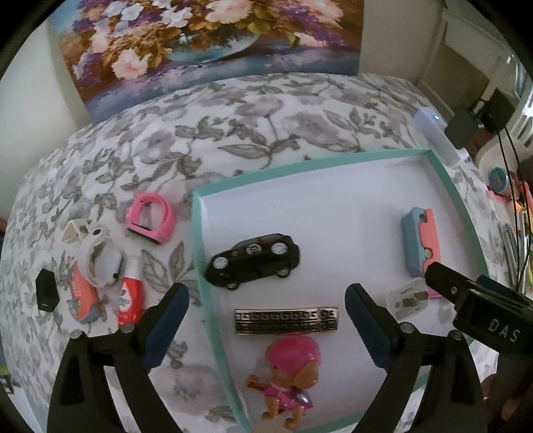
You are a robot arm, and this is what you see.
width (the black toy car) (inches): 1.3
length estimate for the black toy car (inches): 2.8
